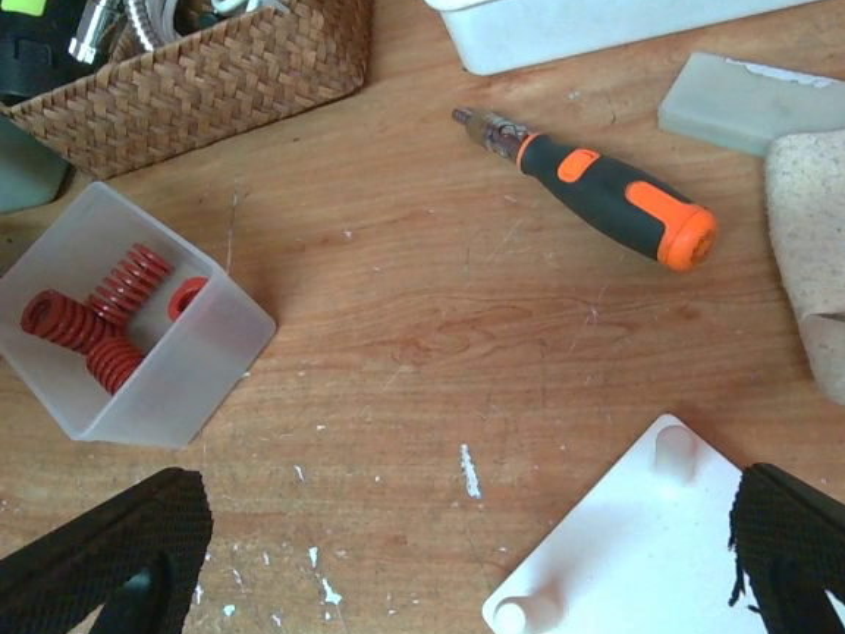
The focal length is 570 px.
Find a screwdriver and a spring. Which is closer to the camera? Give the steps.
Screwdriver: at (618, 197), depth ≈ 28.8 cm
Spring: at (53, 317), depth ≈ 34.1 cm
Compare the depths: 28.8 < 34.1
Closer: screwdriver
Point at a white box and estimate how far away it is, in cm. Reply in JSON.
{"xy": [200, 354], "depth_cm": 31.0}
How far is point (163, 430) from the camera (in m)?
0.312
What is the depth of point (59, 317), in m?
0.343
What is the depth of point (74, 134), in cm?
42.3
